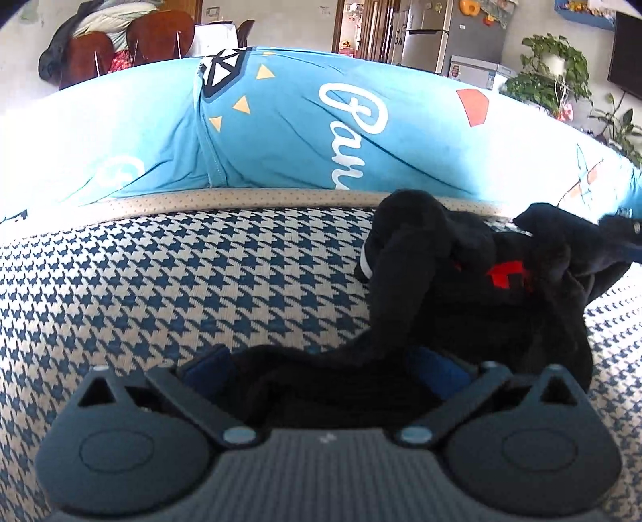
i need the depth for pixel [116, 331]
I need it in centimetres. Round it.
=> 19
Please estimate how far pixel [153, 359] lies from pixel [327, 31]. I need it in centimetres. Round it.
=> 421
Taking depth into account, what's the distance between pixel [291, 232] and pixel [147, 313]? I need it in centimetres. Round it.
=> 15
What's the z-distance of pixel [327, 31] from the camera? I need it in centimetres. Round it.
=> 289
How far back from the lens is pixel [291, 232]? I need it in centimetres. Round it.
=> 29
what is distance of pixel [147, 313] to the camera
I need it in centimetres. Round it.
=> 20
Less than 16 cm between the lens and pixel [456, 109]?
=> no
